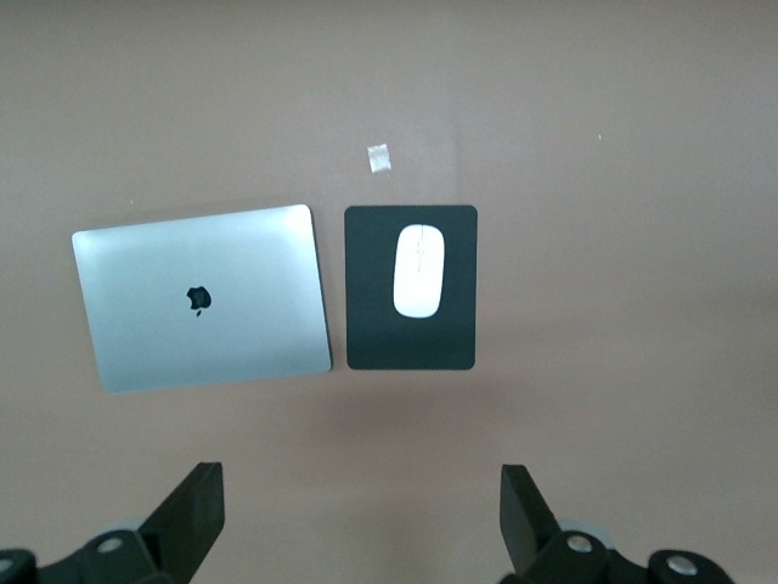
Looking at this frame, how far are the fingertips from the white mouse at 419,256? I estimate 436 mm.
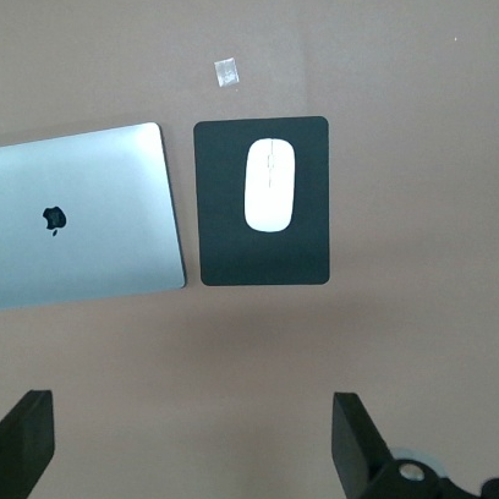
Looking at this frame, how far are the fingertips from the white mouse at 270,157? I estimate 441 mm.
